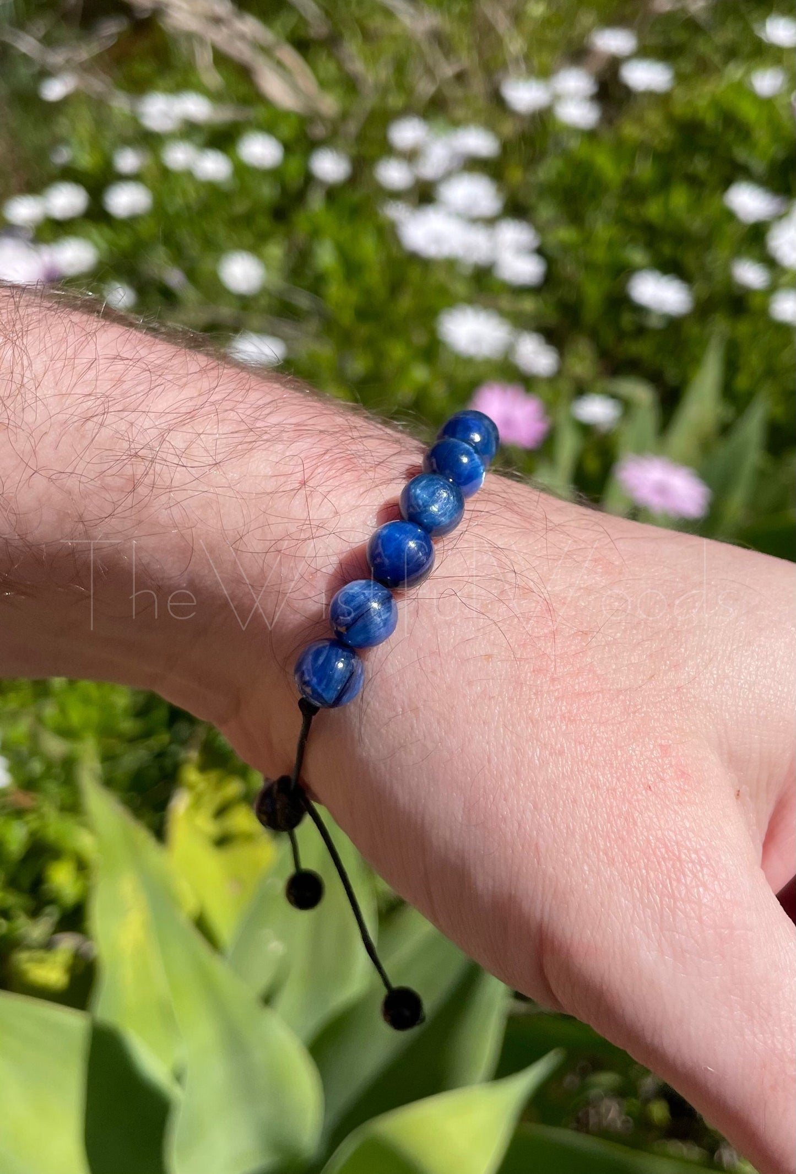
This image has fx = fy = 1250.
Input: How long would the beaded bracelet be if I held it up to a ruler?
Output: 7.8 centimeters.
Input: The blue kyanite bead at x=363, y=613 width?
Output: 1.0 centimeters.
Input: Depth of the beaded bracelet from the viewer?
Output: 18.4 centimeters.
